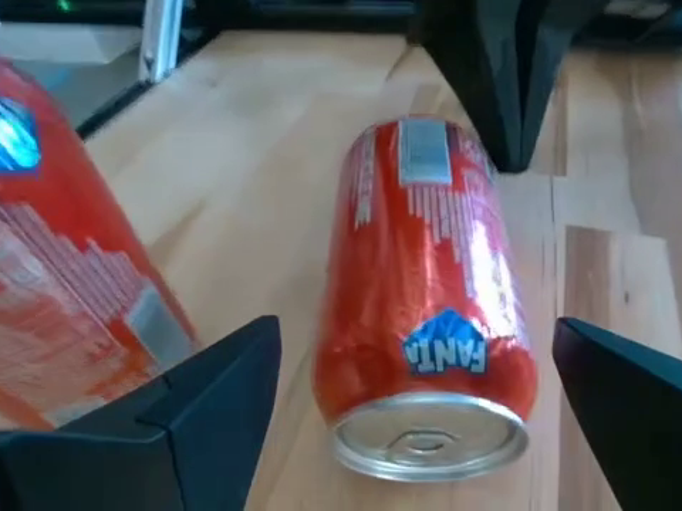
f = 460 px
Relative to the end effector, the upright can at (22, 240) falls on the left.
